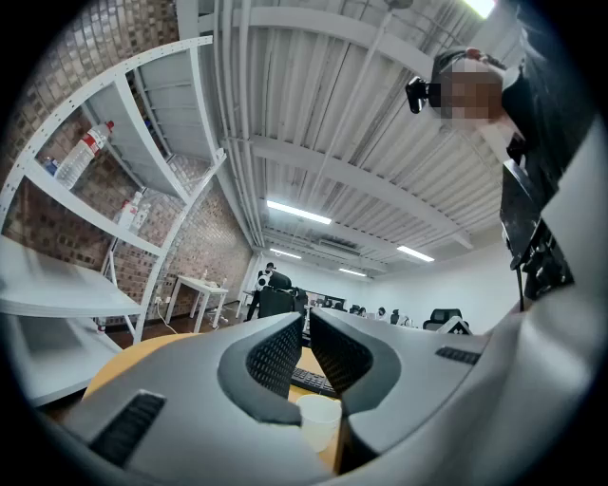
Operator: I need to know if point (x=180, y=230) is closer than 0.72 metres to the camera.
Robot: no
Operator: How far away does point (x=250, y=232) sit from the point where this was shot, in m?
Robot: 4.14
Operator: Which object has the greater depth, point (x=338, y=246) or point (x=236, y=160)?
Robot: point (x=338, y=246)
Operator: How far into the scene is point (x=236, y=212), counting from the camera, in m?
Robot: 2.93
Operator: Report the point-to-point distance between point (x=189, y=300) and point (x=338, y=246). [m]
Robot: 3.97
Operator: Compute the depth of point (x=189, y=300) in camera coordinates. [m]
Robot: 1.97
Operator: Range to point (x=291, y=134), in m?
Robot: 1.67
